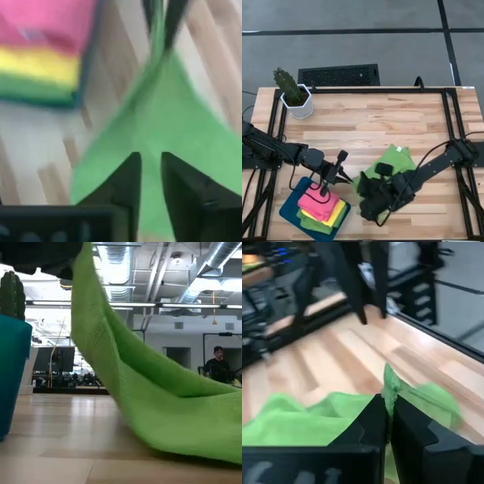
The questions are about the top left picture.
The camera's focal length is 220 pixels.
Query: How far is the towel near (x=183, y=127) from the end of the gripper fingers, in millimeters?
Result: 201 mm
